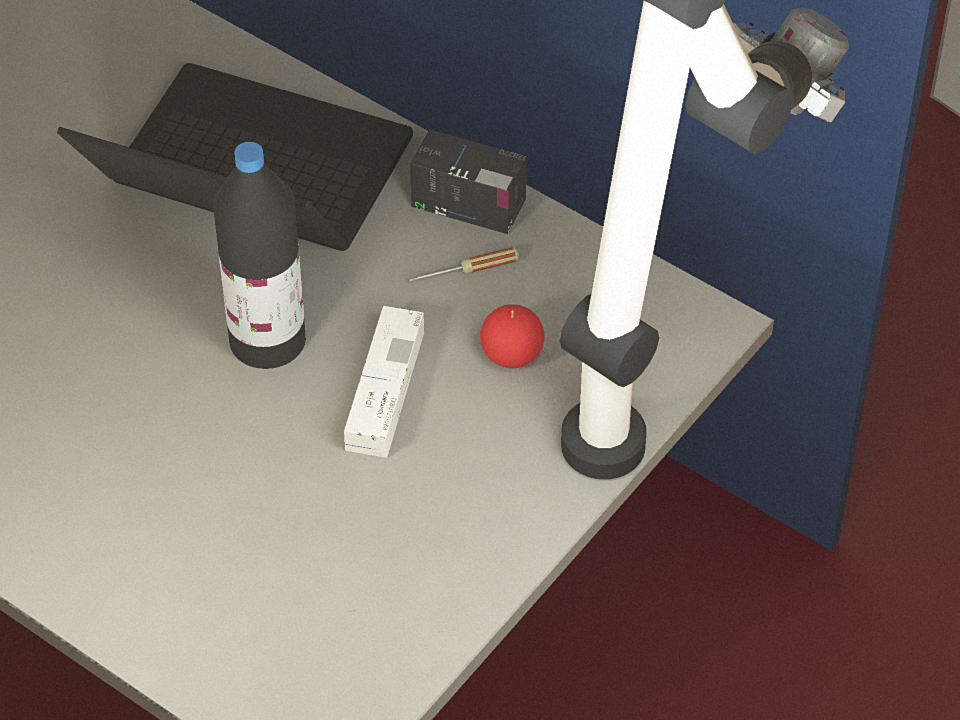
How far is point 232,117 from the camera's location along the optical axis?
3218mm

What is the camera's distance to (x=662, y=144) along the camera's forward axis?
254.9 centimetres

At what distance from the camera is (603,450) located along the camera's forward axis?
9.408 feet

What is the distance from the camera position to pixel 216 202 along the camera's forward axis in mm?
2821

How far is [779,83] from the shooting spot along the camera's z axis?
102.18 inches

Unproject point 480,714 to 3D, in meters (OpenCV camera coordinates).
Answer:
(0.001, 0.482, 3.569)

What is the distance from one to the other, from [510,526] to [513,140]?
2.863 feet

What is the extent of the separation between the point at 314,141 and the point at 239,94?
4.92 inches

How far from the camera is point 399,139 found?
319.4cm

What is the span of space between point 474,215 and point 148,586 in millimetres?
623

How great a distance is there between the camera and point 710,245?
345.1cm

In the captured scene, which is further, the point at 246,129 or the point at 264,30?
the point at 264,30

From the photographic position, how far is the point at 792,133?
10.505ft

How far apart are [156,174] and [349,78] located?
753 millimetres

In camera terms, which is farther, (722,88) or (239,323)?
(239,323)

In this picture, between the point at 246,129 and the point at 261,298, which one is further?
the point at 246,129

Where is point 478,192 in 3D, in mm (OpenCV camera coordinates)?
(-2, -196, 3075)
